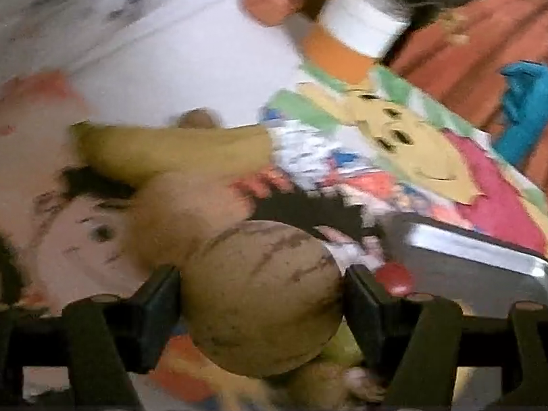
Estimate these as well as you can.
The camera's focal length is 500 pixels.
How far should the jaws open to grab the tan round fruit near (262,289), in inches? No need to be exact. 2in
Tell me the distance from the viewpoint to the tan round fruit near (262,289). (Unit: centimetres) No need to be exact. 13cm
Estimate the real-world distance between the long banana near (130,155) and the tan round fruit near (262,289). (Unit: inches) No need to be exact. 6in
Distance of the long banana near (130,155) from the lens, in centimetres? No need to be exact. 26cm
